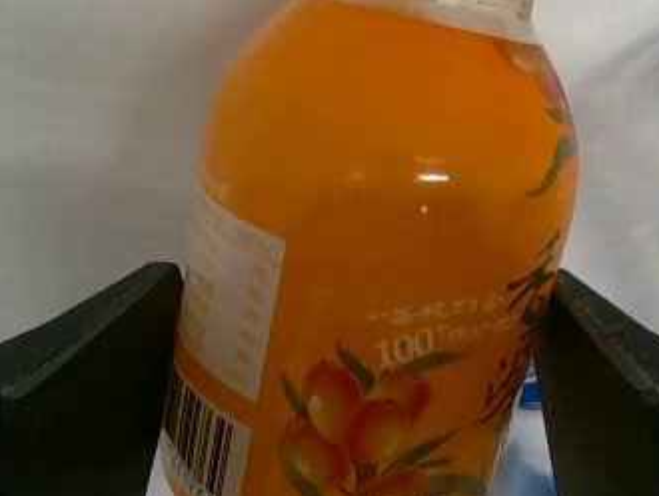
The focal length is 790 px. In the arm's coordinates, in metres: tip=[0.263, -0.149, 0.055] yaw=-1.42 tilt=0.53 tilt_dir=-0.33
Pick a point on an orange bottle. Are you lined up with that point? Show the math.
Orange bottle: at (378, 249)
Where the gripper would land: (354, 283)
Error right in the picture ~ -0.005 m (as if seen from straight overhead; perspective puts the point's pixel right of the landing spot)
Error up in the picture ~ 0.026 m
Picture right, in the arm's axes = (cos(yaw), sin(yaw)) = (cos(-1.42), sin(-1.42)) = (0.150, -0.989)
Picture up, in the arm's axes = (-sin(yaw), cos(yaw)) = (0.989, 0.150)
Move = error right * picture right + error up * picture up = -0.005 * (0.150, -0.989) + 0.026 * (0.989, 0.150) = (0.025, 0.009) m
Target = tip + move = (0.263, -0.149) + (0.025, 0.009) = (0.288, -0.140) m
Distance to move = sqrt(0.025**2 + 0.009**2) = 0.027 m
Lined up (within 0.02 m)? 0.027 >= 0.02, so no
